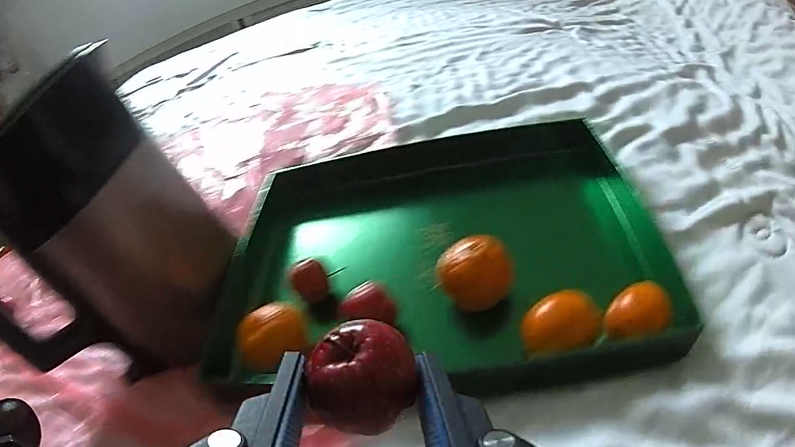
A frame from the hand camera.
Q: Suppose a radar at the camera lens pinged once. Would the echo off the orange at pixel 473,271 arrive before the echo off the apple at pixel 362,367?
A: no
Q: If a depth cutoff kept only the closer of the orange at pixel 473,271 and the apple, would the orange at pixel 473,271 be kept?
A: no
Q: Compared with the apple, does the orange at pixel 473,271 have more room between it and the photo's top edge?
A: no
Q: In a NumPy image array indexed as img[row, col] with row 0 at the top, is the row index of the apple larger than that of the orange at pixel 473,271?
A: yes
